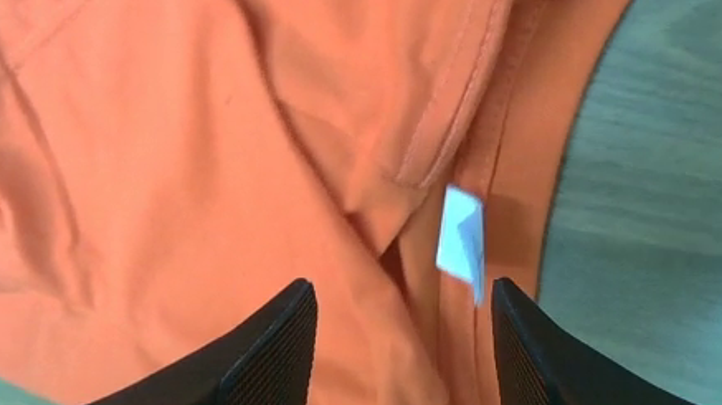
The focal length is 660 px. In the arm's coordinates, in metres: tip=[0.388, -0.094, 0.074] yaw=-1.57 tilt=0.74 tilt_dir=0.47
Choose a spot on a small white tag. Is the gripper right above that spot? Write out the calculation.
Small white tag: at (460, 250)
Spot straight below the gripper: (460, 247)
Gap right in the image ≈ -0.001 m
Gap up in the image ≈ -0.002 m
Image right, in the arm's axes = (cos(yaw), sin(yaw)) = (cos(-1.57), sin(-1.57)) = (0.001, -1.000)
Image up, in the arm's axes = (-sin(yaw), cos(yaw)) = (1.000, 0.001)
Move = gap right × image right + gap up × image up = -0.001 × (0.001, -1.000) + (-0.002) × (1.000, 0.001) = (-0.002, 0.001) m
Goal = tip + move = (0.388, -0.094) + (-0.002, 0.001) = (0.386, -0.093) m
Distance to move = √((-0.002)² + 0.001²) = 0.002 m
Lined up (within 0.02 m)? 0.002 < 0.02, so yes
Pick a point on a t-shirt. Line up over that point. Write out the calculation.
T-shirt: at (195, 85)
Spot straight below the gripper: (460, 247)
Gap right in the image ≈ -0.092 m
Gap up in the image ≈ 0.045 m
Image right, in the arm's axes = (cos(yaw), sin(yaw)) = (cos(-1.57), sin(-1.57)) = (0.001, -1.000)
Image up, in the arm's axes = (-sin(yaw), cos(yaw)) = (1.000, 0.001)
Move = gap right × image right + gap up × image up = -0.092 × (0.001, -1.000) + 0.045 × (1.000, 0.001) = (0.045, 0.092) m
Goal = tip + move = (0.388, -0.094) + (0.045, 0.092) = (0.433, -0.002) m
Distance to move = √(0.045² + 0.092²) = 0.102 m
Lined up to begin with (within 0.02 m)? 0.102 ≥ 0.02, so no
